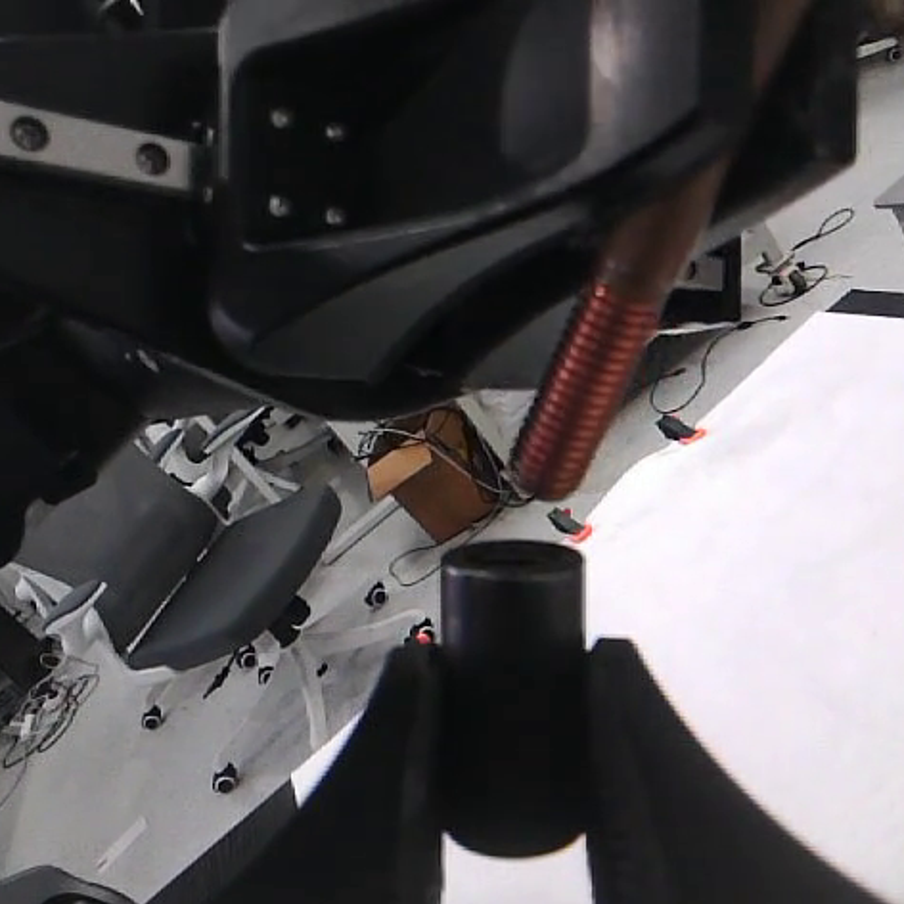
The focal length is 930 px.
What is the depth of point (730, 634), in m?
0.570
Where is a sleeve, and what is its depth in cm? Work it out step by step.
Location: (512, 736)
Edges: (515, 541), (515, 857)
Apparent size = 857 - 541 = 316 px
True size ≈ 3.4 cm
Depth = focal length × true size / apparent size = 930 × 3.4 / 316 = 10.0 cm
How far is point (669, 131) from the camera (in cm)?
8.6
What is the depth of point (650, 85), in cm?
8.7
